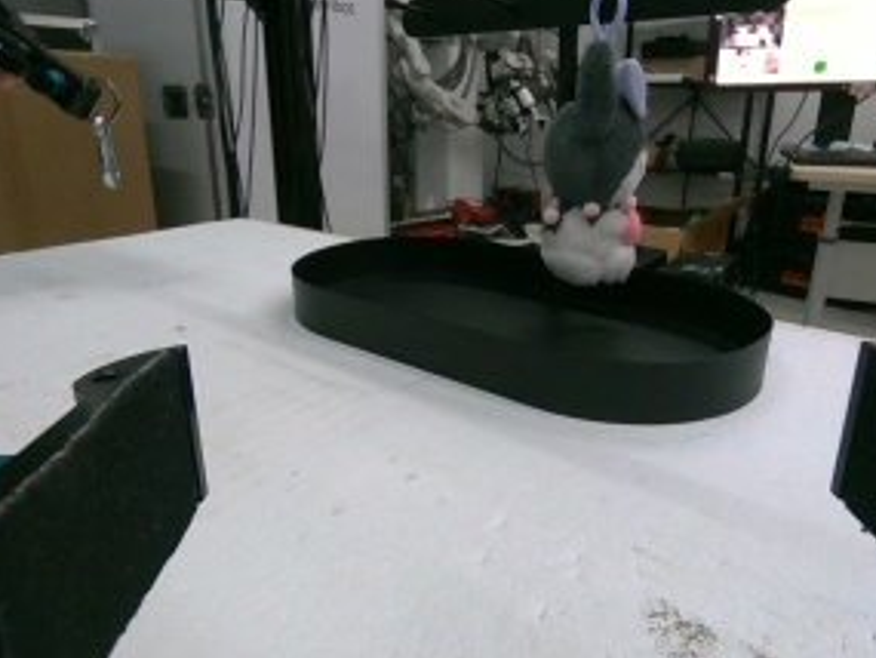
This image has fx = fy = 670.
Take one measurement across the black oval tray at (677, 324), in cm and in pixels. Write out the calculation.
Actual size: about 25.4 cm
Opposite edges: (293, 282), (761, 371)
Apparent size = sqrt((761 - 293)^2 + (371 - 282)^2) = 476 px
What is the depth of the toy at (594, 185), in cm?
34.4
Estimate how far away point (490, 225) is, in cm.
319.7
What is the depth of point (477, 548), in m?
0.21
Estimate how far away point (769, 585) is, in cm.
19.2
